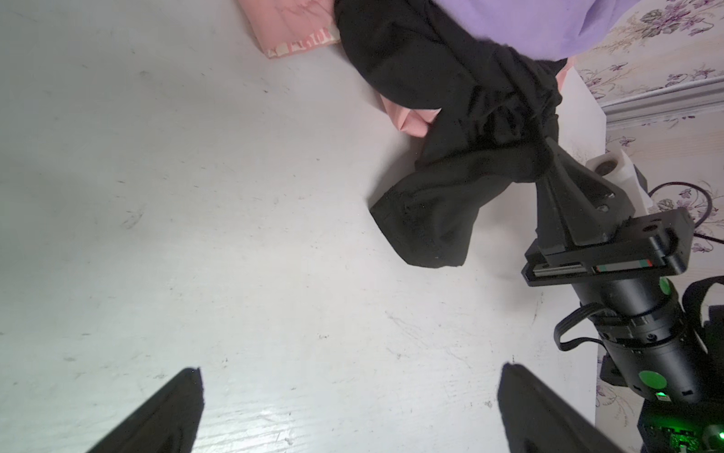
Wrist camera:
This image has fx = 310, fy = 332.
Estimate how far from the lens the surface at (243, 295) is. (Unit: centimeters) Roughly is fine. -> ~17 centimeters
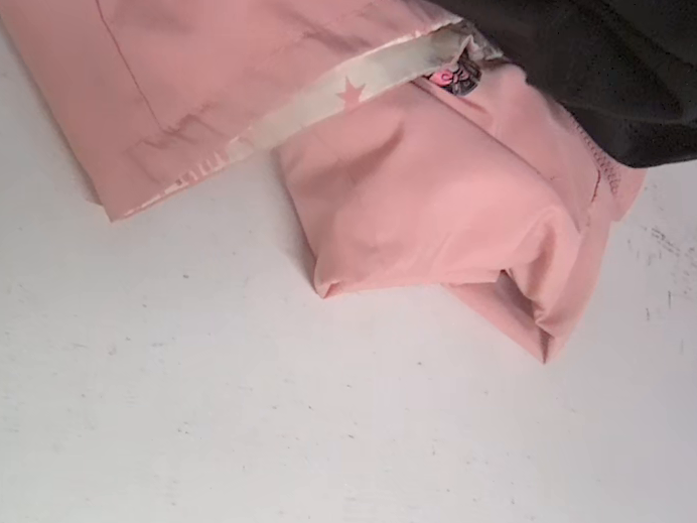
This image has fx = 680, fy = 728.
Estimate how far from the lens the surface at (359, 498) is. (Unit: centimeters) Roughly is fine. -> ~28 centimeters
